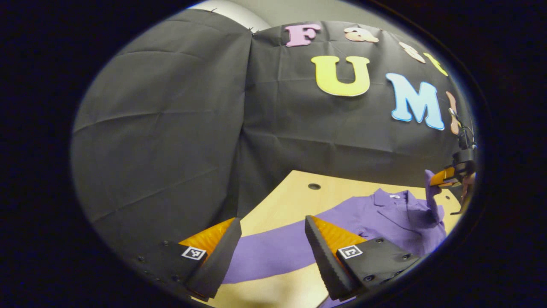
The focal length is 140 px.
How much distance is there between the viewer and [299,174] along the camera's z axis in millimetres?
765

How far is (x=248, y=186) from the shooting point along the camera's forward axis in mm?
1098

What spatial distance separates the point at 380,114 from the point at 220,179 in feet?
3.684

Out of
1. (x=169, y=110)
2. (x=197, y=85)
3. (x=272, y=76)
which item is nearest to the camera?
(x=169, y=110)

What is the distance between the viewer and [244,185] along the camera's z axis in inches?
43.84

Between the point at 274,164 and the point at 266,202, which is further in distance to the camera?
the point at 274,164

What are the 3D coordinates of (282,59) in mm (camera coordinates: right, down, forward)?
(67, -785, 732)

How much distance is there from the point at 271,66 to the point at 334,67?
0.449m

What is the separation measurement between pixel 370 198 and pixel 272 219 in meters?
0.419

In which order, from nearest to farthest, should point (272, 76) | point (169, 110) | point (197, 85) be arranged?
1. point (169, 110)
2. point (197, 85)
3. point (272, 76)

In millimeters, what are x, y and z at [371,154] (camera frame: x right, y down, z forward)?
(537, -19, 611)

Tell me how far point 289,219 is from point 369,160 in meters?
0.568

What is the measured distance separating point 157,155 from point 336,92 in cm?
101.4

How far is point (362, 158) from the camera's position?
0.642 meters

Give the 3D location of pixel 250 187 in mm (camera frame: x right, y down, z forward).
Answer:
(-191, 285, 1097)

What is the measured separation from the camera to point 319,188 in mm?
591

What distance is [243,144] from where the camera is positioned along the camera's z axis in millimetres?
1008

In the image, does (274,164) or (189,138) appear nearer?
(189,138)

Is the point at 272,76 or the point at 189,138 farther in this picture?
the point at 272,76

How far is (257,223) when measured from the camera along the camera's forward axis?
0.375m

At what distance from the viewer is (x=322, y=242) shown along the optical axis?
84mm

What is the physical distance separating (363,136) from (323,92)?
362 millimetres

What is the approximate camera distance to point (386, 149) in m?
0.553
